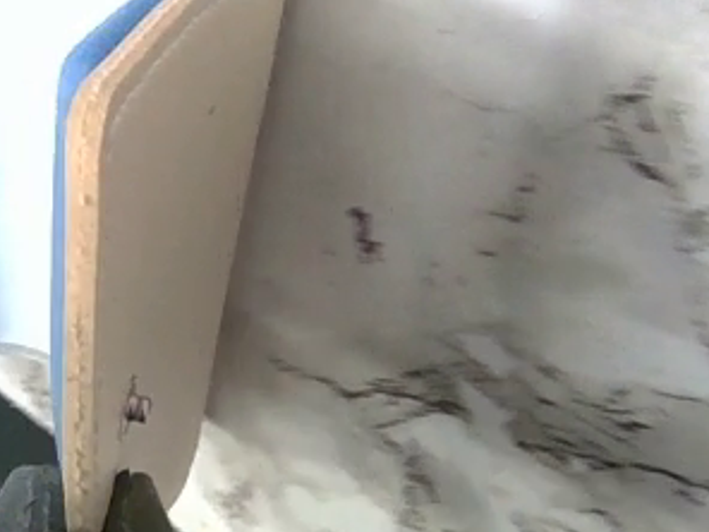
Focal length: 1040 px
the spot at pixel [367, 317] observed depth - 0.17 m
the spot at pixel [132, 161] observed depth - 0.11 m
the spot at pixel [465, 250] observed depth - 0.16 m
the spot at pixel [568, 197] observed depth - 0.15 m
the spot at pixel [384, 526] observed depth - 0.19 m
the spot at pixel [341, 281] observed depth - 0.17 m
